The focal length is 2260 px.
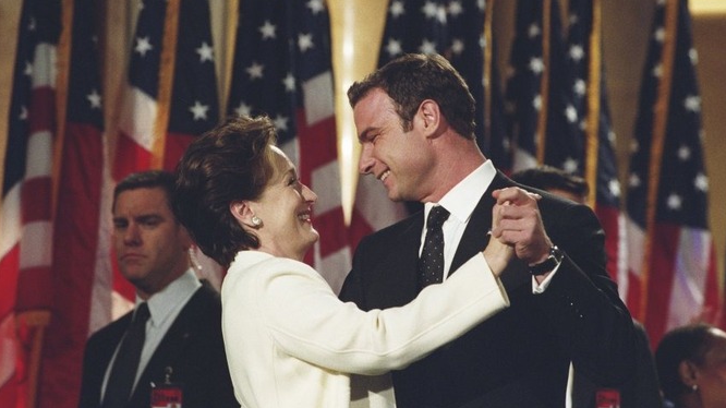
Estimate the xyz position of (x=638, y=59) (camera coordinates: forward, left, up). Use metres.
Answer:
(13.81, -1.68, 0.88)

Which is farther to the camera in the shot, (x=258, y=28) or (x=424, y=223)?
(x=258, y=28)

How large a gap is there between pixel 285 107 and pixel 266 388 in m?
5.74

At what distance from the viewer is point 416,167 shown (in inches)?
199

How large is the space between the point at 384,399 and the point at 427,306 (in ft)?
1.50

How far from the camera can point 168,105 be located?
1000 centimetres

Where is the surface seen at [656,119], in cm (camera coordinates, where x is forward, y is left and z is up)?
(1181, -154, 44)

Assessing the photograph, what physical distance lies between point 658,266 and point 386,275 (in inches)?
267

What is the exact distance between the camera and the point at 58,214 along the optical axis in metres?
9.54

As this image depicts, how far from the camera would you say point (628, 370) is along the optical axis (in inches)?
179

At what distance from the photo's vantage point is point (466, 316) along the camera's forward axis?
4.11 m

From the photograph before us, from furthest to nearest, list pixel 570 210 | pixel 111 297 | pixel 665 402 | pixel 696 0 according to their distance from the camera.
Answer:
pixel 696 0, pixel 111 297, pixel 665 402, pixel 570 210

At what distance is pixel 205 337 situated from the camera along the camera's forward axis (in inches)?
270

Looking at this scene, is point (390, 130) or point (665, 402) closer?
point (390, 130)

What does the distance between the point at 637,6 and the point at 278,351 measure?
9623 mm

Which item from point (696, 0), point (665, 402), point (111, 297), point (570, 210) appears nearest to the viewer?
point (570, 210)

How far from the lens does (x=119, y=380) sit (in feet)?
23.2

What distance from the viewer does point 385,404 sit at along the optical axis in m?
4.57

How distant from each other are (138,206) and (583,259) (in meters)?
3.26

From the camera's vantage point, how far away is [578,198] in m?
7.50

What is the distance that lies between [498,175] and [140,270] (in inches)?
99.7

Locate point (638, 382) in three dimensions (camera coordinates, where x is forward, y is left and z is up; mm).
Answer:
(6486, -791, -512)

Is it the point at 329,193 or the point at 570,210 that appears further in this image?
the point at 329,193
